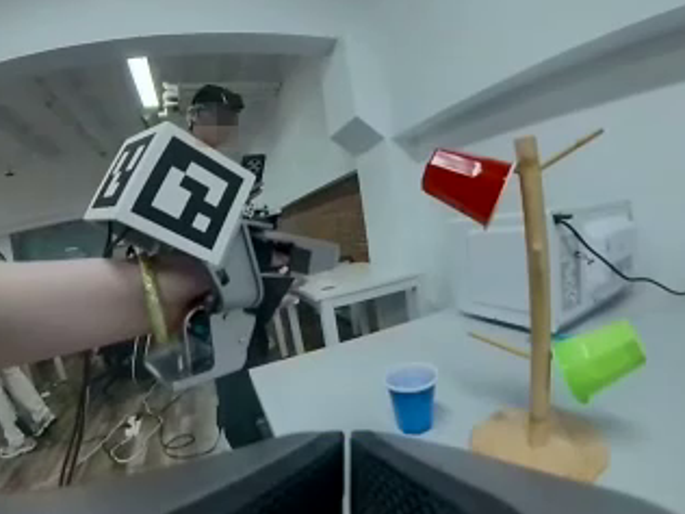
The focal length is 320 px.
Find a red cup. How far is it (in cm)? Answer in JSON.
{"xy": [467, 183], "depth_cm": 28.3}
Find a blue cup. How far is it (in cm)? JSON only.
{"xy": [404, 378], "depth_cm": 43.4}
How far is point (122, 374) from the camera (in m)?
2.50
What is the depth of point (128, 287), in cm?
18.9
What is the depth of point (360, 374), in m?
0.60
